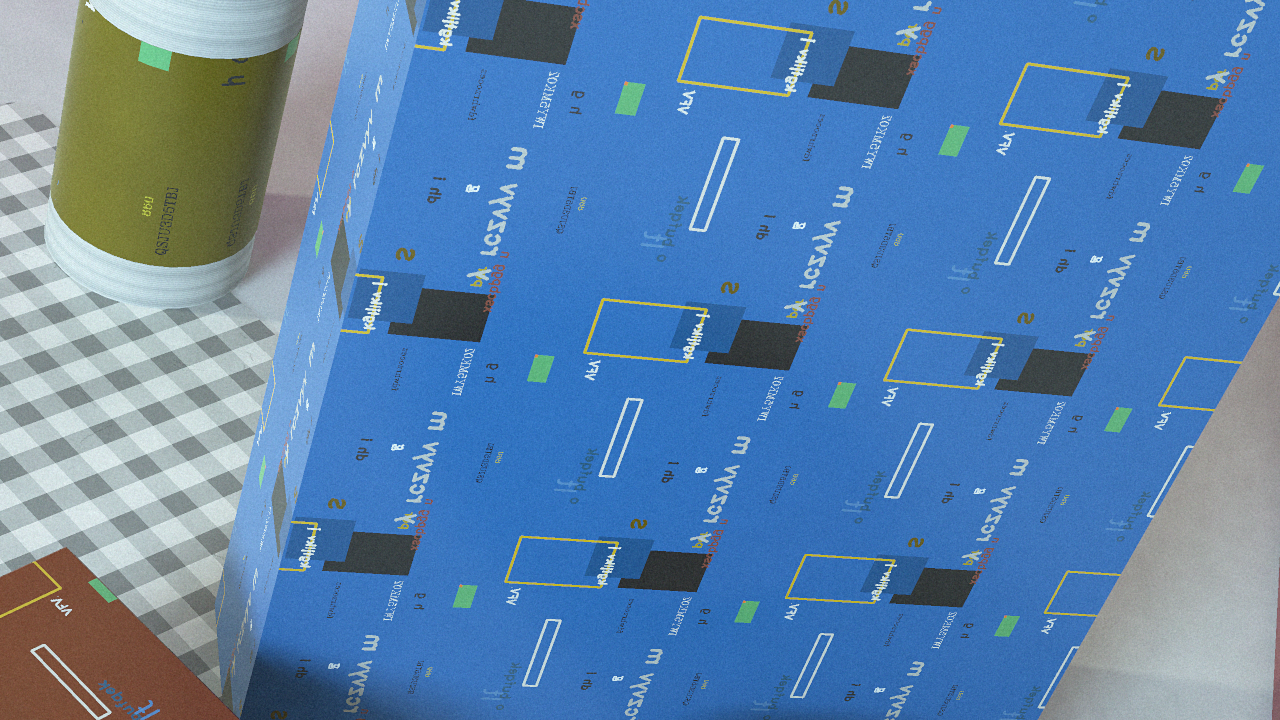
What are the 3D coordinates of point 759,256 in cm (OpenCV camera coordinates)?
(2.4, -2.1, 46.2)

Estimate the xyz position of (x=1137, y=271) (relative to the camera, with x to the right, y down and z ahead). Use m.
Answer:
(0.104, -0.018, 0.485)

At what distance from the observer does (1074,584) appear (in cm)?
54.8

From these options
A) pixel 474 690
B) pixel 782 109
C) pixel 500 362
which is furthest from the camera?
pixel 474 690

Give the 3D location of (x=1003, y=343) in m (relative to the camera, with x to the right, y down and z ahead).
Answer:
(0.077, -0.003, 0.491)

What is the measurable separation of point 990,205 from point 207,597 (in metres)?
0.224

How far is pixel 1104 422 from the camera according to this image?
513mm

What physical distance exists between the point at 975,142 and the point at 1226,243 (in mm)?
67

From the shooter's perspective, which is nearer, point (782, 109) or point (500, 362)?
point (782, 109)

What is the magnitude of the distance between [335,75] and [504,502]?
1.008ft

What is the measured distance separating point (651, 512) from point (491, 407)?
5.0 cm

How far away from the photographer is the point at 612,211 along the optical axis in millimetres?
447

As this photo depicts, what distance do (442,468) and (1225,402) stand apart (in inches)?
14.38

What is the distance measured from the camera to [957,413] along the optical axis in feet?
1.649

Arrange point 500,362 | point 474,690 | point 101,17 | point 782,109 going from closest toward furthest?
point 782,109, point 500,362, point 474,690, point 101,17

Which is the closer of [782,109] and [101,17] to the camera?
[782,109]

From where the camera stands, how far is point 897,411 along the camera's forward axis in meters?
0.499

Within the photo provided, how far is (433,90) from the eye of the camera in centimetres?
42.1

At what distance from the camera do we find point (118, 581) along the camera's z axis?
1.863 feet

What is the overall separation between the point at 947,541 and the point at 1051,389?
4.8 centimetres

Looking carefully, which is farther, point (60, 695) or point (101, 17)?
point (101, 17)

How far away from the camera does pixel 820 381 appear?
0.488 meters

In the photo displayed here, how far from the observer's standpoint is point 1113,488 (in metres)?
0.528
